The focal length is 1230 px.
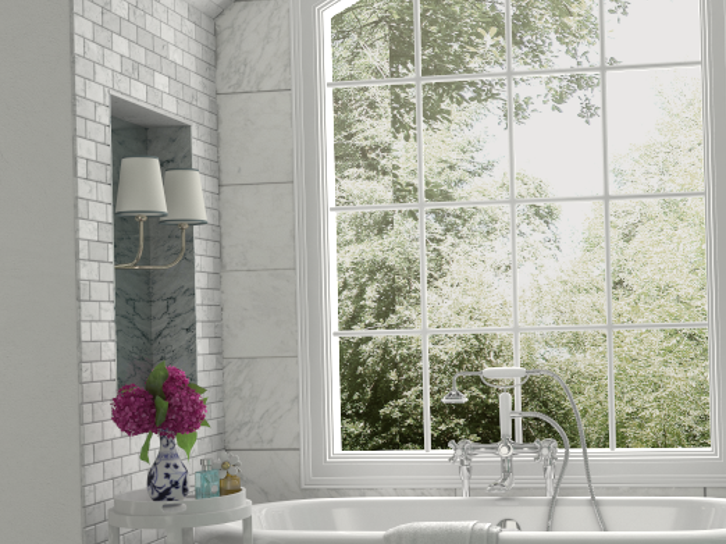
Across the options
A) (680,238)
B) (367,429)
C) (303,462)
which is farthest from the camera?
(367,429)

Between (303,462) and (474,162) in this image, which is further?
(474,162)

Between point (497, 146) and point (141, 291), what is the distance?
223 inches

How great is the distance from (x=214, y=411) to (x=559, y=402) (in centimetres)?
528

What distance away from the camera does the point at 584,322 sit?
9907 mm

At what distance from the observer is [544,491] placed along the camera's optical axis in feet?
16.0

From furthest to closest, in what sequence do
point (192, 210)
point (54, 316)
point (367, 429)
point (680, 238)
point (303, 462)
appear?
point (367, 429) > point (680, 238) > point (303, 462) > point (192, 210) > point (54, 316)

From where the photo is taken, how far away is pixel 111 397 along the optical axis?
4.30 metres

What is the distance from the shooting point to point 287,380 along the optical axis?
519 cm

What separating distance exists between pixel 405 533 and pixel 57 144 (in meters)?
1.69

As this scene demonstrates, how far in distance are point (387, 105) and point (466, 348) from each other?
2145mm

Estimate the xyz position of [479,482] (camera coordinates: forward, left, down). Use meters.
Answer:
(4.96, -0.47, 0.85)

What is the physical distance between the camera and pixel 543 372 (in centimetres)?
475

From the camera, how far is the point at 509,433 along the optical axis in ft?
15.7

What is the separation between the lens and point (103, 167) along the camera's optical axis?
14.2ft

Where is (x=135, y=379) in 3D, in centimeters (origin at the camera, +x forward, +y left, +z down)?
(490, 88, 42)

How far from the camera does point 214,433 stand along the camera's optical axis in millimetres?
5152

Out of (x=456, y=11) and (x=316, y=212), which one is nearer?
(x=316, y=212)

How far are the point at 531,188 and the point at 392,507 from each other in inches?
224

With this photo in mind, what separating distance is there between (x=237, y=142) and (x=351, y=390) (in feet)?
17.6

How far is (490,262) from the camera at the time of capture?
10.1m

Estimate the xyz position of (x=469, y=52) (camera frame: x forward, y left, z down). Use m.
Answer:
(10.26, -0.89, -1.82)
